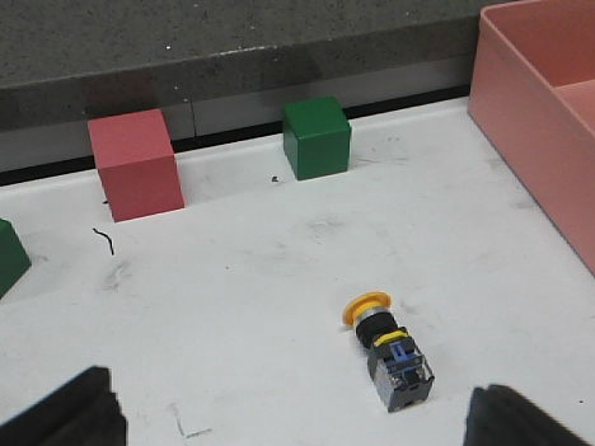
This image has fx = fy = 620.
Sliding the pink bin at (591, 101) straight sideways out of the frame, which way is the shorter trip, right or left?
right
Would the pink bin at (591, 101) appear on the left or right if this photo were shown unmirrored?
right
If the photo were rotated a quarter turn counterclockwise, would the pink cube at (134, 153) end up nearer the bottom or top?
bottom
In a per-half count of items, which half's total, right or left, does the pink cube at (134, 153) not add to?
right
